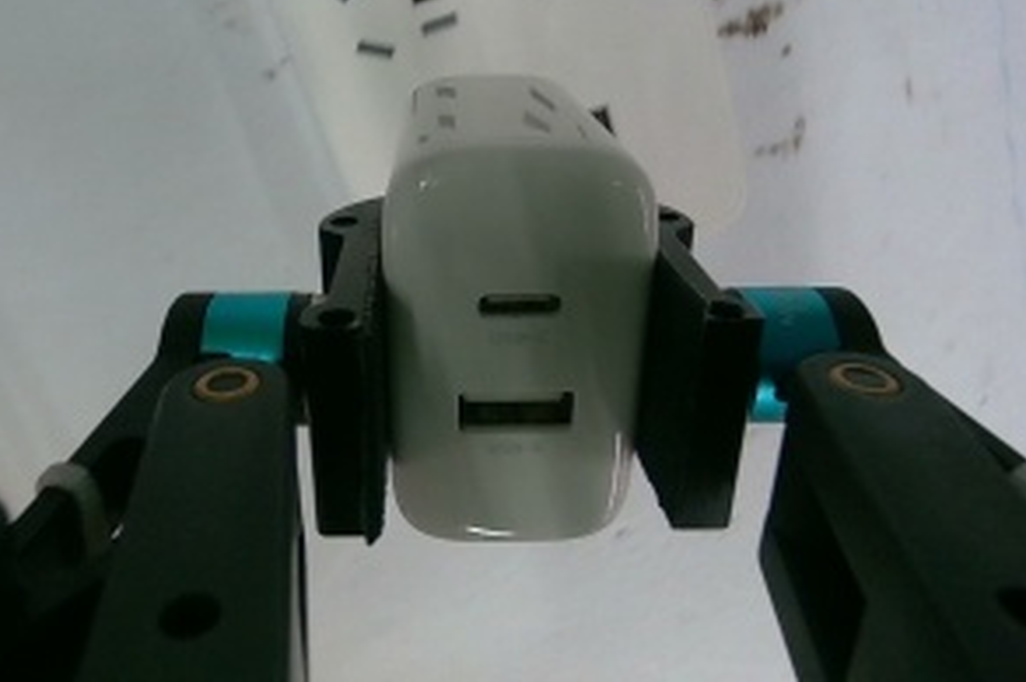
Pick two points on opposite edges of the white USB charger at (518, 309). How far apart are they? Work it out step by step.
Actual span ~ 3.1 cm
Opposite edges: (390, 309), (646, 309)
Span in the image = 646 - 390 = 256 px
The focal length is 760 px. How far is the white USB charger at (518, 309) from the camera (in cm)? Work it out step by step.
Distance = focal length * actual span / span in the image = 760 * 3.1 / 256 = 9.2 cm
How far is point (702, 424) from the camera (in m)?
0.084
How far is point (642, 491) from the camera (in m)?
0.232
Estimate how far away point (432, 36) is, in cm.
15.9
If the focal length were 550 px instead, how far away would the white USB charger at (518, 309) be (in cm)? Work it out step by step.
Distance = focal length * actual span / span in the image = 550 * 3.1 / 256 = 6.7 cm
